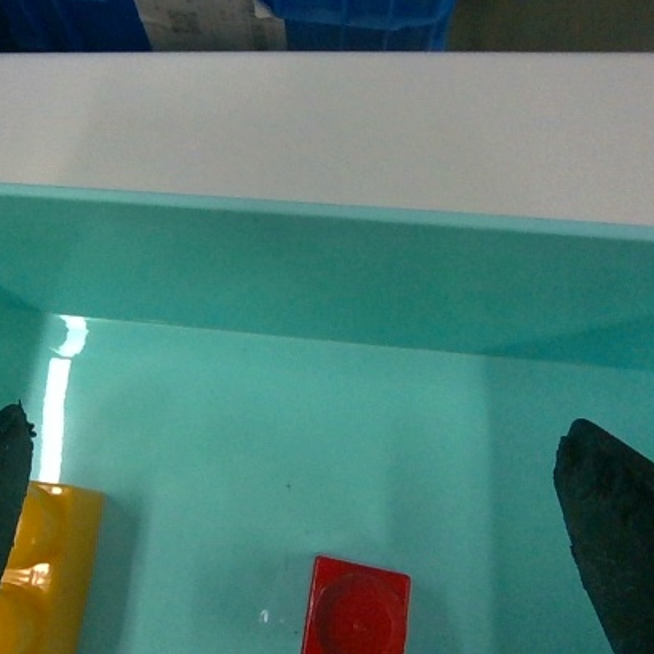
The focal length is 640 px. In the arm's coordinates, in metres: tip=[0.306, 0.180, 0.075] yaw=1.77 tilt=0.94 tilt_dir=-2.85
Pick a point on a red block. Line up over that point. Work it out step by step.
Red block: at (358, 602)
Spot straight below the gripper: (308, 507)
Error right in the image ≈ 0.014 m
Error up in the image ≈ -0.029 m
Image right, in the arm's axes = (cos(yaw), sin(yaw)) = (cos(1.77), sin(1.77)) = (-0.198, 0.980)
Image up, in the arm's axes = (-sin(yaw), cos(yaw)) = (-0.980, -0.198)
Move = error right × image right + error up × image up = 0.014 × (-0.198, 0.980) + (-0.029) × (-0.980, -0.198) = (0.026, 0.019) m
Goal = tip + move = (0.306, 0.180) + (0.026, 0.019) = (0.332, 0.199) m
Distance to move = √(0.026² + 0.019²) = 0.032 m
Lined up to begin with (within 0.02 m)? 0.032 ≥ 0.02, so no
